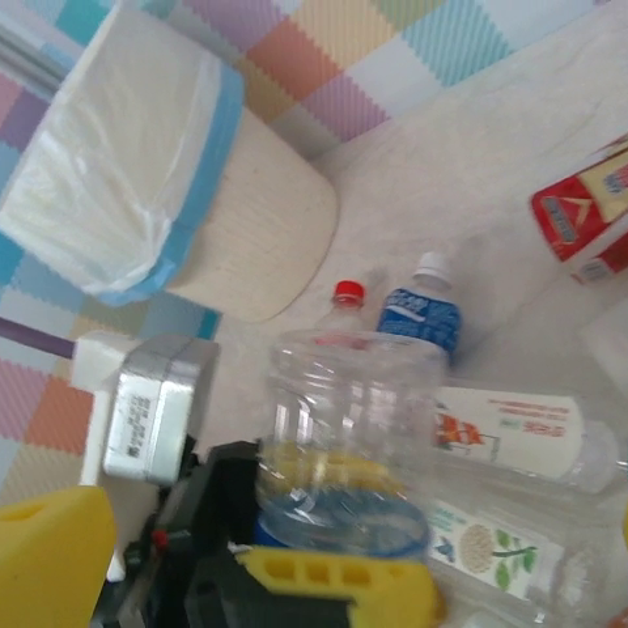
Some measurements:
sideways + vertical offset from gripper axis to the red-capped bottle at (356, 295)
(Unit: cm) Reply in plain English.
Move 0.6 centimetres to the left and 12.6 centimetres down.
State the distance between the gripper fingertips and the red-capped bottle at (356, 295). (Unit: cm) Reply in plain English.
roughly 40.1 centimetres
